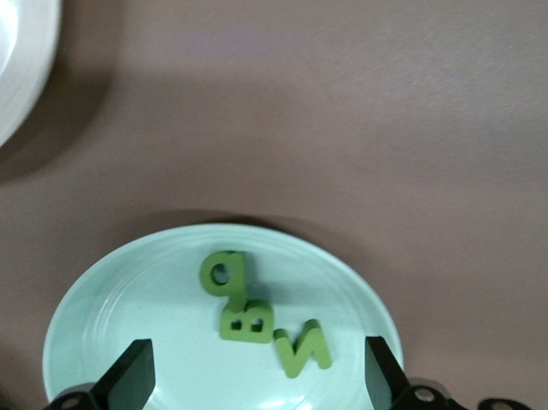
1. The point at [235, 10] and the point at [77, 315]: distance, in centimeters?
The estimated distance from the point at [77, 315] to the point at [235, 10] is 17.6 cm.
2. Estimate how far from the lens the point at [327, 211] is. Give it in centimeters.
From where the picture was taken, the point at [327, 211] is about 19.9 cm away.
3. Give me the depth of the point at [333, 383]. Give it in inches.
Looking through the camera, the point at [333, 383] is about 8.8 in away.
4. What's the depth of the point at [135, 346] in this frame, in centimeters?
The distance between the lens and the point at [135, 346] is 13.9 cm.
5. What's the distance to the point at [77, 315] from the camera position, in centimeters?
The distance between the lens and the point at [77, 315] is 19.3 cm.
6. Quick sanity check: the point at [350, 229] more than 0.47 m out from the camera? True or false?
false
